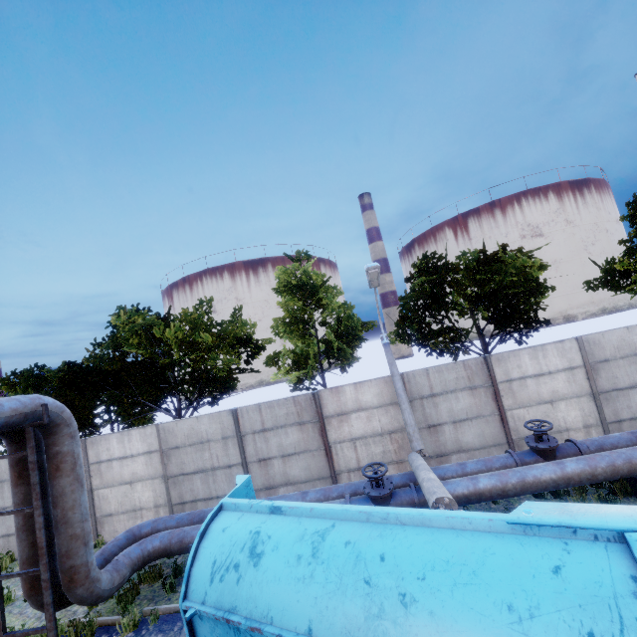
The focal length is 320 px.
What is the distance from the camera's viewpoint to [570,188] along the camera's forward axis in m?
70.7

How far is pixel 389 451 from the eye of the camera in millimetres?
10562

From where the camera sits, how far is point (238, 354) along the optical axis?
52.0 ft

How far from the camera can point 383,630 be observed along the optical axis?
3135 mm

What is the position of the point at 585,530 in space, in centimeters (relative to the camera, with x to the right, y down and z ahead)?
(257, 205, 307)

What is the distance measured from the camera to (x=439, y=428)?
34.4ft

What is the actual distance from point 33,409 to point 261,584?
5357 millimetres

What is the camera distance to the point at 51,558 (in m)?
6.57

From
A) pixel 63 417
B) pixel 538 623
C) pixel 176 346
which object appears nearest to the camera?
pixel 538 623

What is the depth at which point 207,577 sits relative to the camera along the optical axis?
4.45m

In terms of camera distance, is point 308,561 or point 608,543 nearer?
point 608,543

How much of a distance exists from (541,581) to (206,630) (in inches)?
167

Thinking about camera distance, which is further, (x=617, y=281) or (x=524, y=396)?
(x=617, y=281)

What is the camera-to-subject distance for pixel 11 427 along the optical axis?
5.75m

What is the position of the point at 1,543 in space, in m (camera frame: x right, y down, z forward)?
(-11.50, 8.18, 11.55)

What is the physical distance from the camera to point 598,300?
222 ft

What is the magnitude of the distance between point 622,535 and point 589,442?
272 inches

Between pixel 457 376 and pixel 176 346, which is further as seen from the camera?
pixel 176 346

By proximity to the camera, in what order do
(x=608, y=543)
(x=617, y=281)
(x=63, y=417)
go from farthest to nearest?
(x=617, y=281), (x=63, y=417), (x=608, y=543)

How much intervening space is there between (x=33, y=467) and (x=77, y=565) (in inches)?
86.7

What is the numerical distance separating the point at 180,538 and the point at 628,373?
14.0m

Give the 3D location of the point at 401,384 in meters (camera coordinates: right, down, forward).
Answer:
(2.67, 2.13, 10.24)

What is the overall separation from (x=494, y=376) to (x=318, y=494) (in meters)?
6.64
